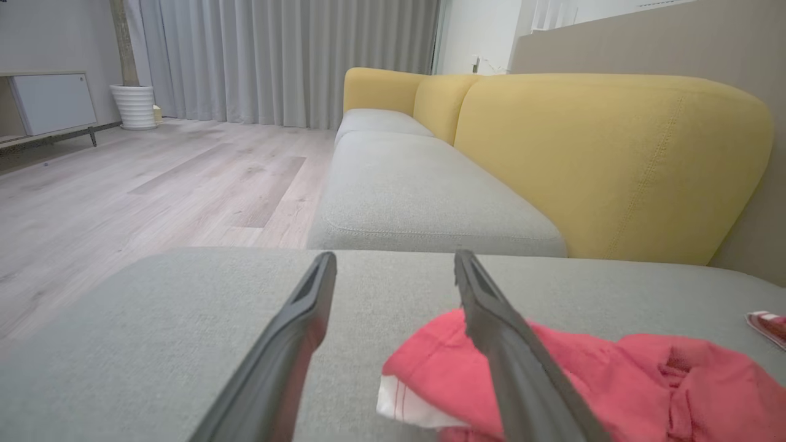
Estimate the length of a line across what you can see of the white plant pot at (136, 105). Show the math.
Real size ≈ 29.8 cm
Opposite edges: (117, 108), (153, 104)
Apparent size = sqrt((153 - 117)^2 + (108 - 104)^2) = 36 px
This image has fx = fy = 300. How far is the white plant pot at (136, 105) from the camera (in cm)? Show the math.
Distance from the camera = focal length * real size / apparent size = 300 * 29.8 / 36 = 248.3 cm
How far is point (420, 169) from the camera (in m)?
0.88
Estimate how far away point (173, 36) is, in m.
3.00
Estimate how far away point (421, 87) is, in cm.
242.8
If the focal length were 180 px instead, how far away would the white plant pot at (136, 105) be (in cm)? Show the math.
Distance from the camera = focal length * real size / apparent size = 180 * 29.8 / 36 = 149.0 cm
